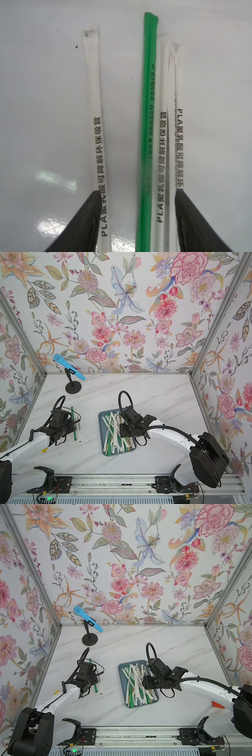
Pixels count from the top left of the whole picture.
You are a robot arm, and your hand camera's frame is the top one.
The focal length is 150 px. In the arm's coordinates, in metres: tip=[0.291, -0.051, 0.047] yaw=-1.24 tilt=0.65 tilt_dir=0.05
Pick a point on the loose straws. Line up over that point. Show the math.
Loose straws: at (148, 124)
Spot straight below the gripper: (130, 184)
Offset right in the image ≈ 0.016 m
Offset up in the image ≈ 0.050 m
Image right, in the arm's axes = (cos(yaw), sin(yaw)) = (cos(-1.24), sin(-1.24)) = (0.325, -0.946)
Image up, in the arm's axes = (-sin(yaw), cos(yaw)) = (0.946, 0.325)
Move = offset right × image right + offset up × image up = 0.016 × (0.325, -0.946) + 0.050 × (0.946, 0.325) = (0.053, 0.001) m
New position = tip + move = (0.291, -0.051) + (0.053, 0.001) = (0.344, -0.050) m
Length of the move = √(0.053² + 0.001²) = 0.053 m
Already lined up (within 0.02 m)? 0.053 ≥ 0.02, so no
